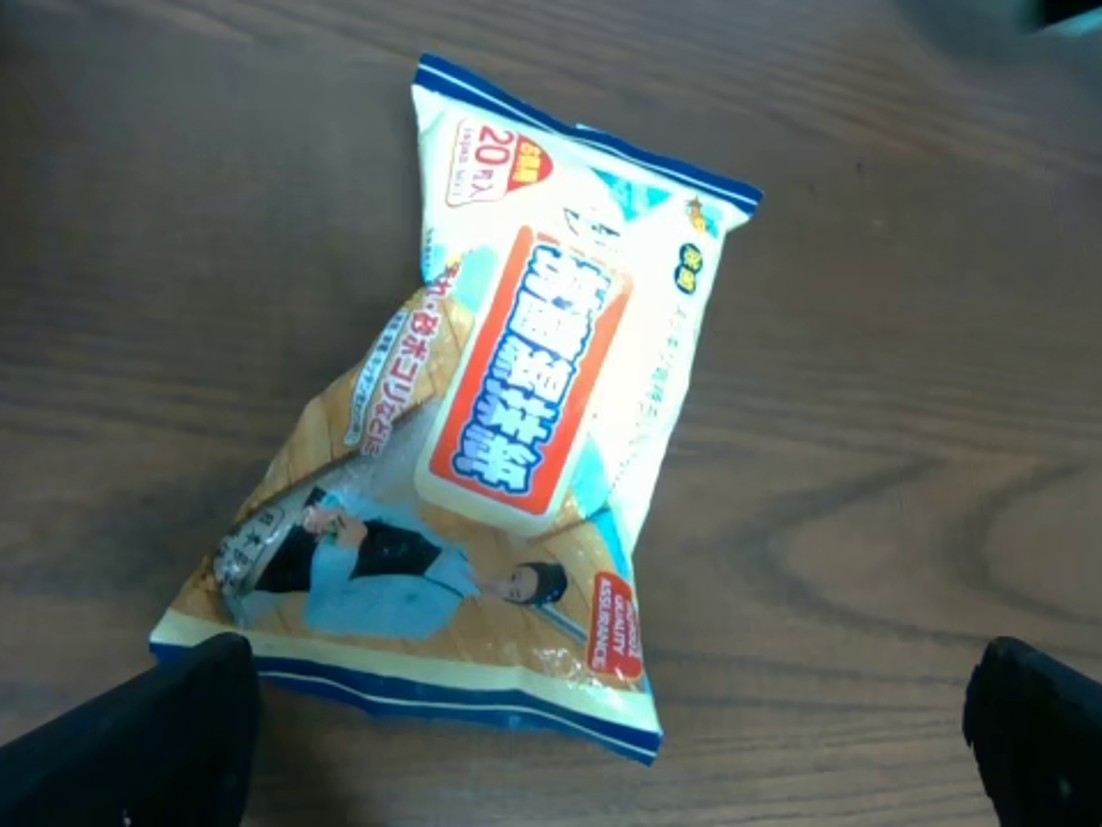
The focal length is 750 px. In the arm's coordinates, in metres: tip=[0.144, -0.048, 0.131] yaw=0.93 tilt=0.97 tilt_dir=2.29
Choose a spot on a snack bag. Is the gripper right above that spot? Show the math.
Snack bag: pixel (416, 575)
Where the gripper would land: (463, 745)
Offset right in the image ~ -0.021 m
Offset up in the image ~ 0.040 m
Image right, in the arm's axes = (cos(yaw), sin(yaw)) = (cos(0.93), sin(0.93)) = (0.598, 0.802)
Image up, in the arm's axes = (-sin(yaw), cos(yaw)) = (-0.802, 0.598)
Move = offset right * image right + offset up * image up = -0.021 * (0.598, 0.802) + 0.040 * (-0.802, 0.598) = (-0.045, 0.007) m
Goal = tip + move = (0.144, -0.048) + (-0.045, 0.007) = (0.099, -0.041) m
Distance to move = sqrt((-0.045)**2 + 0.007**2) = 0.046 m
Lined up (within 0.02 m)? 0.046 >= 0.02, so no
